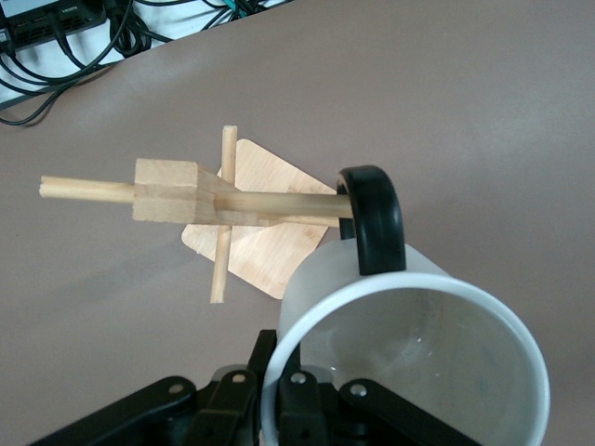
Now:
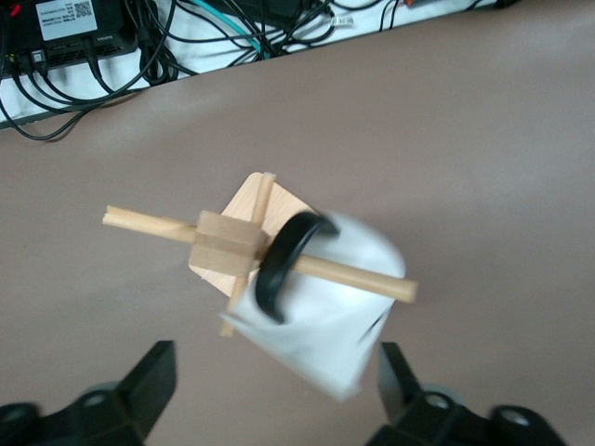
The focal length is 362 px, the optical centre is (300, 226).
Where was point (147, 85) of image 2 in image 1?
[121, 58]
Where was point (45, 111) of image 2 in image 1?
[20, 94]
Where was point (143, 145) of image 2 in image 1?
[124, 121]
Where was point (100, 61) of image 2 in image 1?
[70, 36]
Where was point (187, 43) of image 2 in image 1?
[158, 7]
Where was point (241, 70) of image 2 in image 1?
[216, 31]
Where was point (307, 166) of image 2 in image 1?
[294, 128]
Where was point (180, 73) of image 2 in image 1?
[154, 41]
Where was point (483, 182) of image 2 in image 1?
[483, 128]
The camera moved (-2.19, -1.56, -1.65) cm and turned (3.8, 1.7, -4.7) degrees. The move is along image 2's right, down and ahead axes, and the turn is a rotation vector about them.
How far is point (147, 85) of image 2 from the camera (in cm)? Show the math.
Same point in image 1: (121, 58)
Lens distortion: small
Without the rotation = (121, 58) rotated by (-3.8, -1.7, 4.7) degrees = (126, 70)
Disparity in x = 126 - 147 = -21 px
Pixels from centre = 126 - 300 = -174 px
Depth = (focal length * move right - pixels from centre * move ahead) / disparity = (362 * (-2.19) - (-174) * (-1.65)) / (-21) = (-792.78 - 287.1) / (-21) = -1079.88 / (-21) = 51.4 cm
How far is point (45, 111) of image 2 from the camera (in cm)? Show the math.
Same point in image 1: (20, 94)
Lens distortion: small
Without the rotation = (20, 94) rotated by (-3.8, -1.7, 4.7) degrees = (20, 95)
Disparity in x = 20 - 45 = -25 px
Pixels from centre = 20 - 300 = -280 px
Depth = (focal length * move right - pixels from centre * move ahead) / disparity = (362 * (-2.19) - (-280) * (-1.65)) / (-25) = (-792.78 - 462) / (-25) = -1254.78 / (-25) = 50.2 cm
